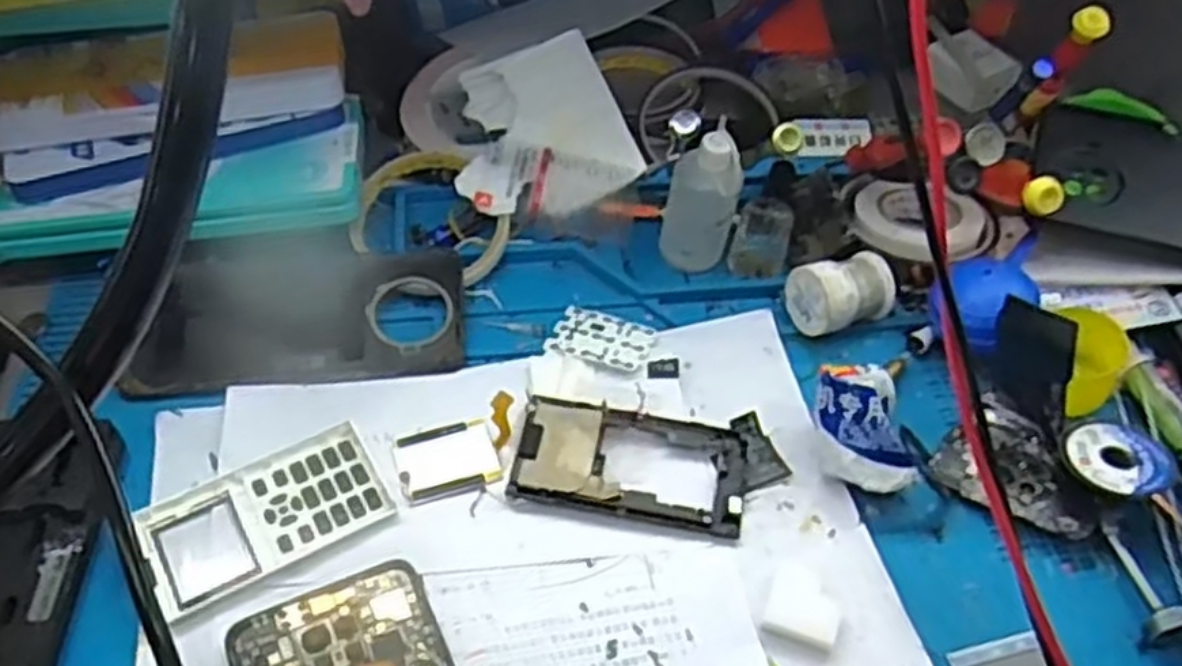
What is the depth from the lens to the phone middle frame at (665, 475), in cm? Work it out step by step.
Opposite edges: (522, 422), (792, 473)
Actual size across the line of sight ≈ 12.3 cm
Apparent size = sqrt((792 - 522)^2 + (473 - 422)^2) = 275 px
Focal length ≈ 970 px
Depth = focal length * actual size / apparent size = 970 * 12.3 / 275 = 43.4 cm
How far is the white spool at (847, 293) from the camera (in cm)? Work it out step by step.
Opposite edges: (785, 308), (895, 278)
Actual size across the line of sight ≈ 5.7 cm
Apparent size = sqrt((895 - 785)^2 + (308 - 278)^2) = 114 px
Depth = focal length * actual size / apparent size = 970 * 5.7 / 114 = 48.5 cm
